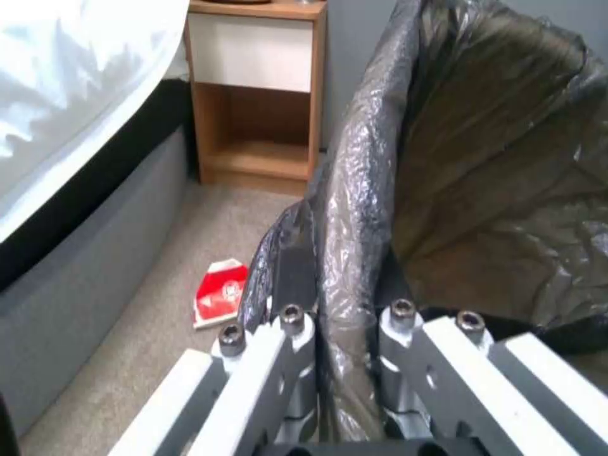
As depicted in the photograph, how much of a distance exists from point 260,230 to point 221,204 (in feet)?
0.547

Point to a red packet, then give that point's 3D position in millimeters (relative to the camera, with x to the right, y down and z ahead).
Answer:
[220,294], at (-187, 108, 696)

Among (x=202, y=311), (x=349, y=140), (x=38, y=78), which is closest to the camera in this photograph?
(x=349, y=140)

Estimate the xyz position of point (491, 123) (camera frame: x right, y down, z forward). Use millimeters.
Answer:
(123, -52, 200)

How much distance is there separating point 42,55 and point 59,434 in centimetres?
43.7

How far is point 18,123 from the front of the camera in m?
0.378

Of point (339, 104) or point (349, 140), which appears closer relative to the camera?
point (349, 140)

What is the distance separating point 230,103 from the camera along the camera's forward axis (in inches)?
49.46

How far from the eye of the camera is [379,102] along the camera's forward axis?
0.134m

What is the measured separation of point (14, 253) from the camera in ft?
1.366

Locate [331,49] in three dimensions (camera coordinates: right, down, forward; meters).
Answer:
(0.105, -0.506, 1.148)

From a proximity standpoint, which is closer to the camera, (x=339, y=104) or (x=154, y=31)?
(x=154, y=31)

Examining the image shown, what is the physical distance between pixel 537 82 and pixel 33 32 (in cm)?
54.1

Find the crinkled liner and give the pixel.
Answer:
[361, 202]

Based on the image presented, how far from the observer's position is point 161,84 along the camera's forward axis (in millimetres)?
780

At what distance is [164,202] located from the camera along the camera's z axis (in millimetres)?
832

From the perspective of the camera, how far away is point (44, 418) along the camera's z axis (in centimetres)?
51.6

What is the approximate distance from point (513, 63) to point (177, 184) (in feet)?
2.955

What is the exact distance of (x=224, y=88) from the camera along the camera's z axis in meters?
1.177
